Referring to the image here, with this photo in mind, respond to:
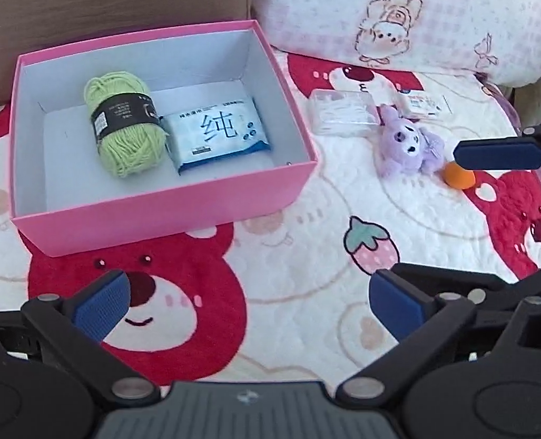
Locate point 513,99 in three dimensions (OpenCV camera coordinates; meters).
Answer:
(0.661, -0.302, 0.875)

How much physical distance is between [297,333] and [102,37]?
385 mm

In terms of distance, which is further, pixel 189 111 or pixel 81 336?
pixel 189 111

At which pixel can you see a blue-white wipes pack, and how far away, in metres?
(218, 135), 0.457 metres

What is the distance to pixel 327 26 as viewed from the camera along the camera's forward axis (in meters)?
0.506

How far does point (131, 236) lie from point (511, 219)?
51.4cm

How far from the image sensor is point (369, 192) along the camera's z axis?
1.599 ft

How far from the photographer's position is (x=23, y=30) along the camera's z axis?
0.355 m

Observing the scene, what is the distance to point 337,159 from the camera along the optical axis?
1.640 feet

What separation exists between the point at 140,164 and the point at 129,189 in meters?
0.046

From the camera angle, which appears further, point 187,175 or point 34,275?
point 187,175

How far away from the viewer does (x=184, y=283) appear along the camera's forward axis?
1.314ft

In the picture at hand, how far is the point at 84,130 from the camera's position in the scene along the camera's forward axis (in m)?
0.446

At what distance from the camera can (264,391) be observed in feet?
0.207

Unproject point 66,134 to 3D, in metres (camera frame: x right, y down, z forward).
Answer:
(-0.257, -0.104, 0.439)

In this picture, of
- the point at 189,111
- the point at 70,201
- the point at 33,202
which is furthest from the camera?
the point at 189,111

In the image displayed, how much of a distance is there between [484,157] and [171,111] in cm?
39.0

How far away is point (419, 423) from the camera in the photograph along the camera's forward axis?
0.055 metres
